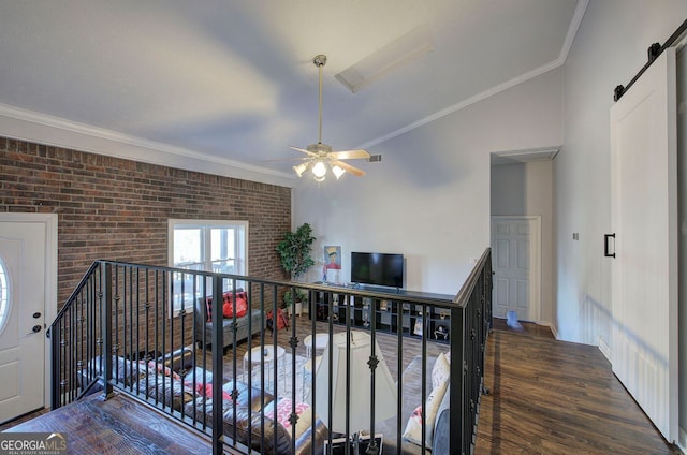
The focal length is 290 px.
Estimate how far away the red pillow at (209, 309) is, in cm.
467.6
